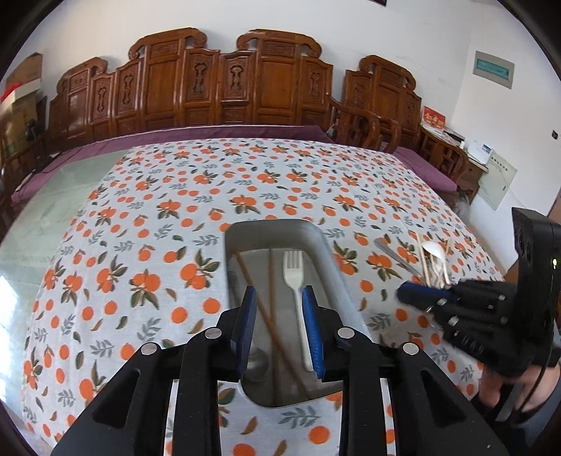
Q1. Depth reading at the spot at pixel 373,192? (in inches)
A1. 19.1 in

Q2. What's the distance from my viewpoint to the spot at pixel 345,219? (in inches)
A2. 15.3 in

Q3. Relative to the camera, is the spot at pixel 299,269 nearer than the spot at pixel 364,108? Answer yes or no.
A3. yes

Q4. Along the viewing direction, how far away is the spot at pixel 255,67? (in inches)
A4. 38.6 in

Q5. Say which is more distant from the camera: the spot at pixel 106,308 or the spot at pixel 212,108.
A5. the spot at pixel 212,108

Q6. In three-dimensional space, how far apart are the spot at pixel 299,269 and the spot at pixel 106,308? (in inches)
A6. 10.5 in

